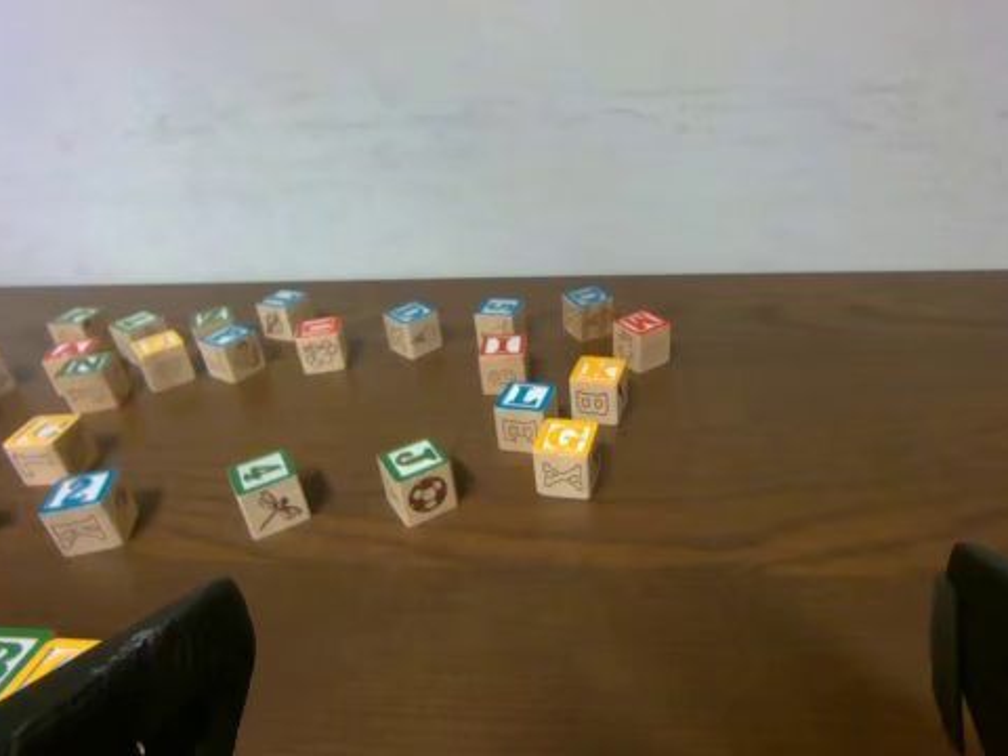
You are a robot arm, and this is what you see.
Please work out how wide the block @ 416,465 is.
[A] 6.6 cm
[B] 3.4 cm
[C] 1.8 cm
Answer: B
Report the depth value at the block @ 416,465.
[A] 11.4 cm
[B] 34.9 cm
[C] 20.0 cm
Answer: B
